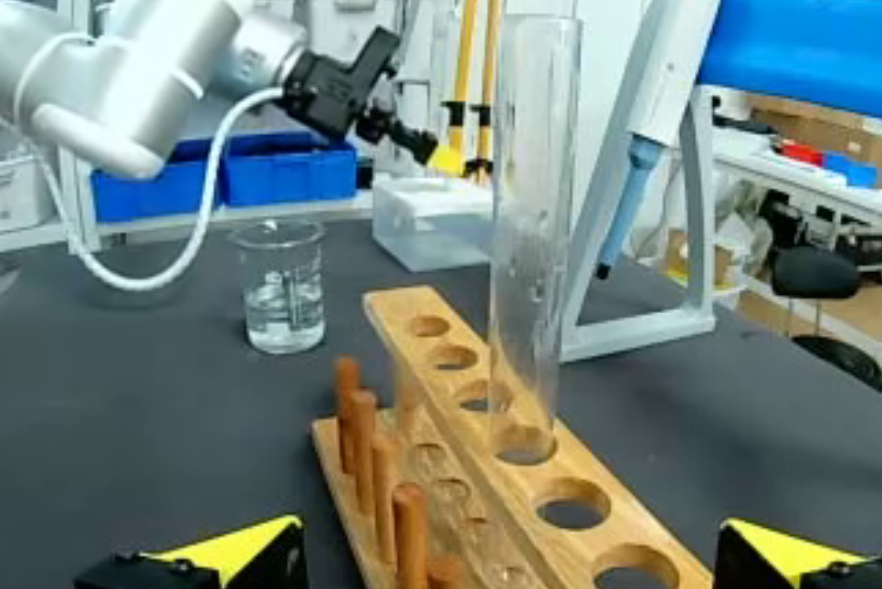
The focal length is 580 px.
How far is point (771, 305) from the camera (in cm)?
266.0
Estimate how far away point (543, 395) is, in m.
0.173
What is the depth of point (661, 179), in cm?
294.4
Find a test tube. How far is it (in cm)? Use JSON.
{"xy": [543, 47], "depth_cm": 13.0}
